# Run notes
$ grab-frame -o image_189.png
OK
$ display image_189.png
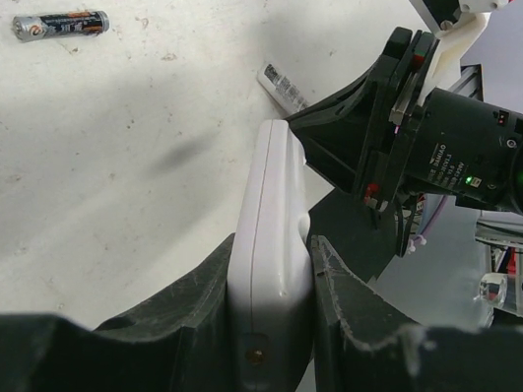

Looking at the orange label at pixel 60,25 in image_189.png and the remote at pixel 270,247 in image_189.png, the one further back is the orange label.
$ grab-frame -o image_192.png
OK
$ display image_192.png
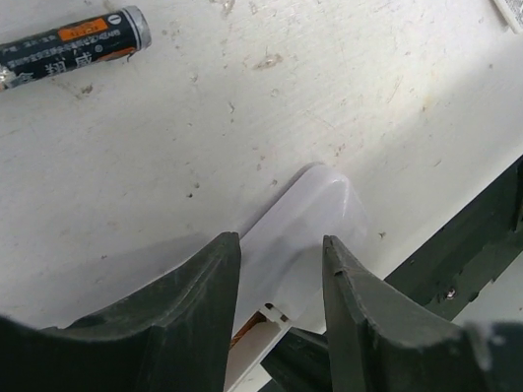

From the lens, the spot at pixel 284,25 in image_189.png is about 33.0 cm away.
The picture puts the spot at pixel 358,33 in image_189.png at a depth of 40.8 cm.
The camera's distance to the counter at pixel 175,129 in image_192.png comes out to 13.0 cm.
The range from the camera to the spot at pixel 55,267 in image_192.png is 12.7 cm.
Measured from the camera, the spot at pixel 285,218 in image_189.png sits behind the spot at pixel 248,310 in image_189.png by 2.3 cm.
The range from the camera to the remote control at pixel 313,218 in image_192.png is 17.1 cm.
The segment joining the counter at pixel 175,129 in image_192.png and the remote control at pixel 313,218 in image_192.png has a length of 6.8 cm.
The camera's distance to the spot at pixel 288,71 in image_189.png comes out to 34.0 cm.
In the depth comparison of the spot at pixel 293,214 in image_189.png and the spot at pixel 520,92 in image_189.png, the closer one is the spot at pixel 293,214 in image_189.png.
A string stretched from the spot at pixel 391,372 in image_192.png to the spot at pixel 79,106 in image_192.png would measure 9.8 cm.
